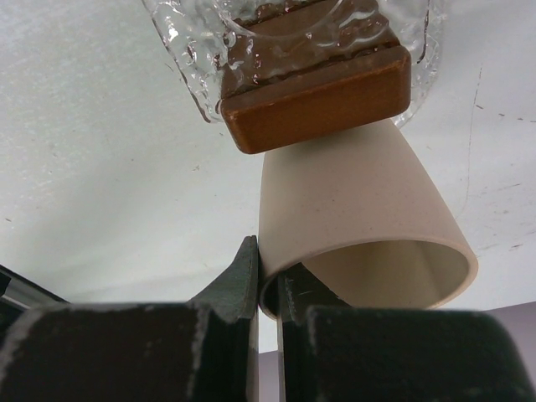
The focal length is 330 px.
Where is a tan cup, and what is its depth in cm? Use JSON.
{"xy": [354, 209], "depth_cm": 10.4}
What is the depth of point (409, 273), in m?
0.150
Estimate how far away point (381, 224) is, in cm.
9.9
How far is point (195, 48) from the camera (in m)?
0.095
